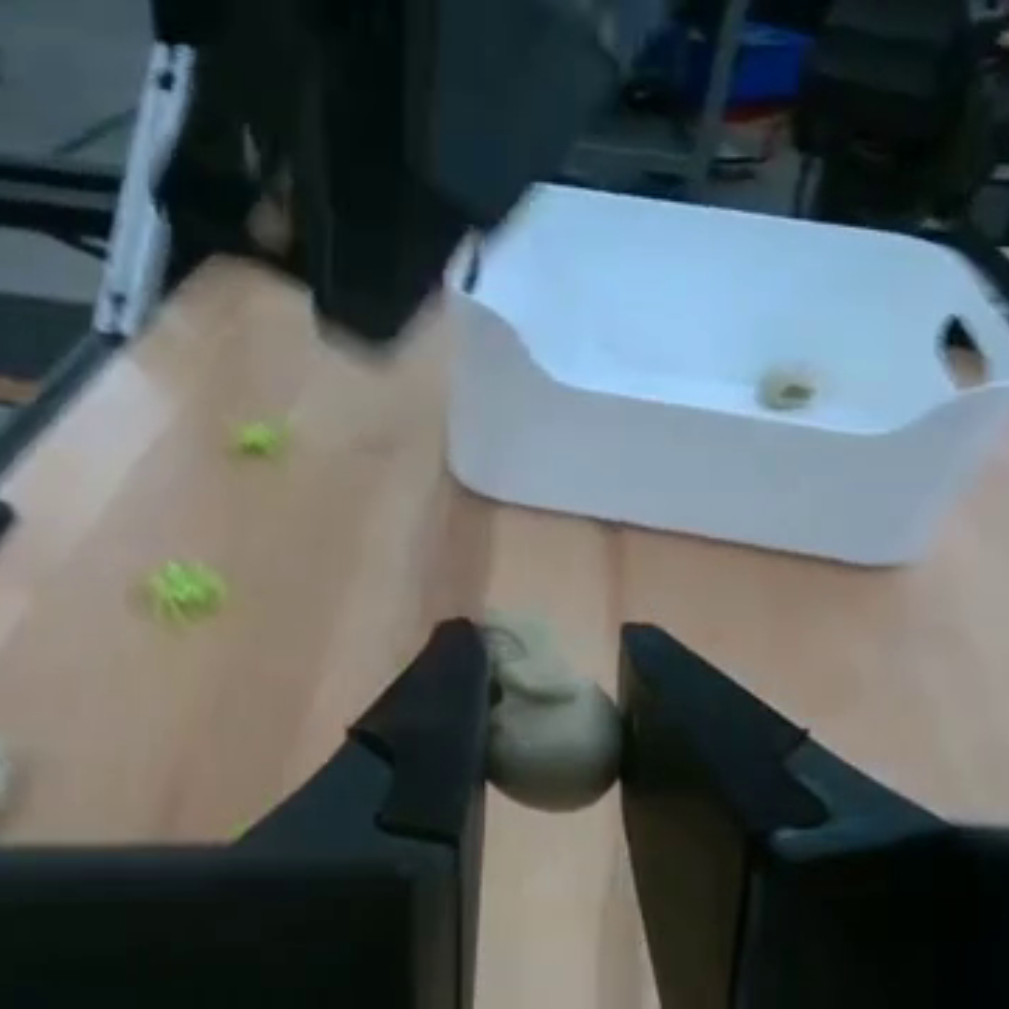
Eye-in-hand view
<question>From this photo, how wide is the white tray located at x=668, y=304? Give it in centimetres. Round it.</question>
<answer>~18 cm</answer>
